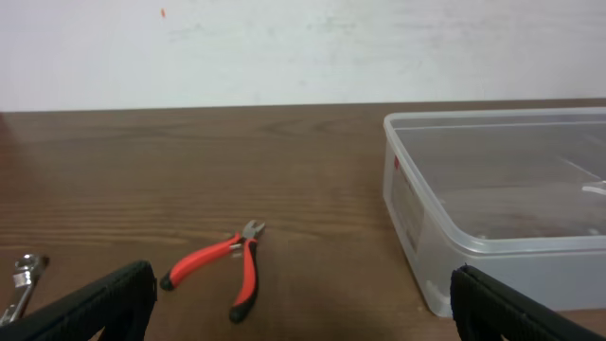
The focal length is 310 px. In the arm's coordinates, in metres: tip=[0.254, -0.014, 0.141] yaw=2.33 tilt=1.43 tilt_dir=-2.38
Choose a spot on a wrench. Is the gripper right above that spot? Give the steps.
Wrench: at (30, 265)
Going straight down, the gripper lands: below the image
Offset right in the image ~ -0.252 m
Offset up in the image ~ 0.122 m
Image right, in the arm's axes = (cos(yaw), sin(yaw)) = (cos(2.33), sin(2.33)) = (-0.688, 0.725)
Image up, in the arm's axes = (-sin(yaw), cos(yaw)) = (-0.725, -0.688)
Move = offset right * image right + offset up * image up = -0.252 * (-0.688, 0.725) + 0.122 * (-0.725, -0.688) = (0.085, -0.267) m
Target = tip + move = (0.254, -0.014) + (0.085, -0.267) = (0.339, -0.281) m
Length of the move = sqrt(0.085**2 + (-0.267)**2) = 0.280 m
Lined up (within 0.02 m)? 0.280 >= 0.02, so no
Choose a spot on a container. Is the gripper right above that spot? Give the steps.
Container: at (495, 185)
Going straight down, the gripper lands: below the image
Offset right in the image ~ 0.233 m
Offset up in the image ~ 0.242 m
Image right, in the arm's axes = (cos(yaw), sin(yaw)) = (cos(2.33), sin(2.33)) = (-0.688, 0.725)
Image up, in the arm's axes = (-sin(yaw), cos(yaw)) = (-0.725, -0.688)
Move = offset right * image right + offset up * image up = 0.233 * (-0.688, 0.725) + 0.242 * (-0.725, -0.688) = (-0.336, 0.002) m
Target = tip + move = (0.254, -0.014) + (-0.336, 0.002) = (-0.082, -0.012) m
Length of the move = sqrt((-0.336)**2 + 0.002**2) = 0.336 m
Lined up (within 0.02 m)? 0.336 >= 0.02, so no
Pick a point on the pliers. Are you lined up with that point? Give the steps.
Pliers: at (199, 259)
Going straight down, the gripper lands: below the image
Offset right in the image ~ -0.099 m
Offset up in the image ~ 0.131 m
Image right, in the arm's axes = (cos(yaw), sin(yaw)) = (cos(2.33), sin(2.33)) = (-0.688, 0.725)
Image up, in the arm's axes = (-sin(yaw), cos(yaw)) = (-0.725, -0.688)
Move = offset right * image right + offset up * image up = -0.099 * (-0.688, 0.725) + 0.131 * (-0.725, -0.688) = (-0.027, -0.162) m
Target = tip + move = (0.254, -0.014) + (-0.027, -0.162) = (0.227, -0.176) m
Length of the move = sqrt((-0.027)**2 + (-0.162)**2) = 0.164 m
Lined up (within 0.02 m)? 0.164 >= 0.02, so no
